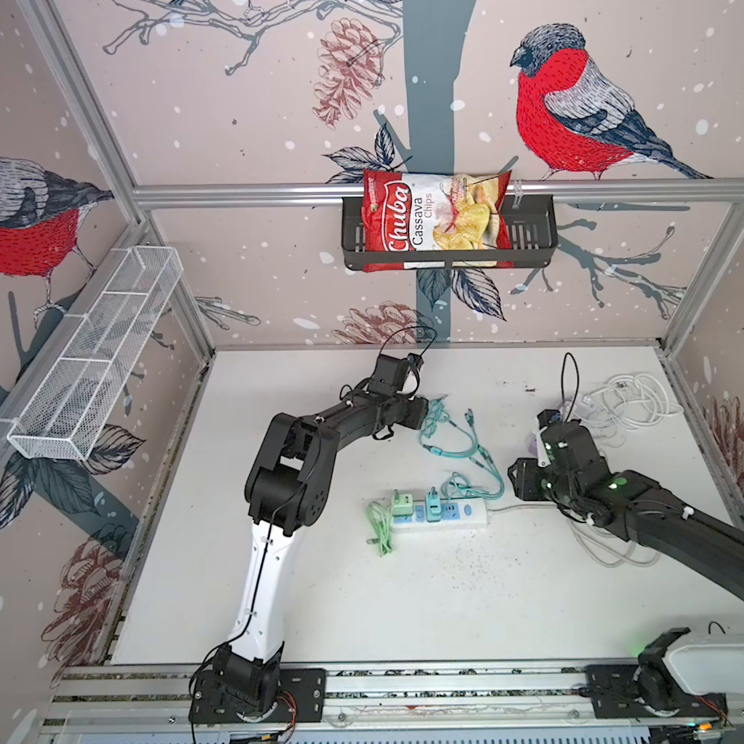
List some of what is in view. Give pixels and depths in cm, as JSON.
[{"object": "green charger adapter", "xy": [403, 503], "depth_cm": 88.1}, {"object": "teal charger adapter", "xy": [433, 501], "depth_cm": 88.1}, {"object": "white blue power strip", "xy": [451, 511], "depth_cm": 91.7}, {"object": "aluminium base rail", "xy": [398, 718], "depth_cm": 72.8}, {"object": "green charging cable", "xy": [382, 521], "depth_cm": 90.6}, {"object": "red cassava chips bag", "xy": [413, 222], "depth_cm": 90.9}]
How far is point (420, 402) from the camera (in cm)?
99.3
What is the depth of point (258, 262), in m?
1.110
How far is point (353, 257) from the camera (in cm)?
94.9
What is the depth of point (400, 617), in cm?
82.5
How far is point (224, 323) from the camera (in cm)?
124.2
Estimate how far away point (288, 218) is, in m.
1.041
